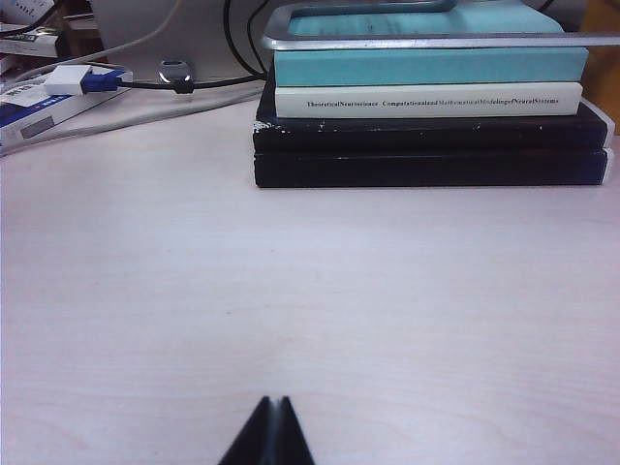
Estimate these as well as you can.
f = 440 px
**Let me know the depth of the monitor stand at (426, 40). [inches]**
14.1 in

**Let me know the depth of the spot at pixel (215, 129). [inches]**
18.8 in

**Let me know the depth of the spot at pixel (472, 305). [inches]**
10.6 in

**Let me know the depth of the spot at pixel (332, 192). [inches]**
14.7 in

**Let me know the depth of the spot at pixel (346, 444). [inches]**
8.0 in

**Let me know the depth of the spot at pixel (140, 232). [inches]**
13.2 in

